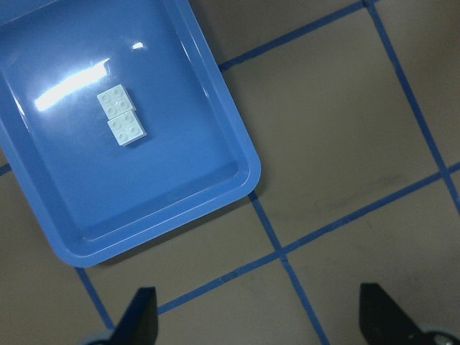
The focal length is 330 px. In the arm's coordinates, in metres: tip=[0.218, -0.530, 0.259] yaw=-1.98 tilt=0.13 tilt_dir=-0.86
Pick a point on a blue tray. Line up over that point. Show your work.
Blue tray: pixel (103, 197)
Going straight down, the gripper lands at: (230, 220)
Offset right in the image ≈ -0.158 m
Offset up in the image ≈ 0.034 m
Image right, in the arm's axes = (cos(yaw), sin(yaw)) = (cos(-1.98), sin(-1.98)) = (-0.398, -0.917)
Image up, in the arm's axes = (-sin(yaw), cos(yaw)) = (0.917, -0.398)
Move = offset right * image right + offset up * image up = -0.158 * (-0.398, -0.917) + 0.034 * (0.917, -0.398) = (0.094, 0.131) m
Target = tip + move = (0.218, -0.530) + (0.094, 0.131) = (0.312, -0.399) m
Length of the move = sqrt(0.094^2 + 0.131^2) = 0.161 m
Already lined up (within 0.02 m)? 0.161 >= 0.02, so no
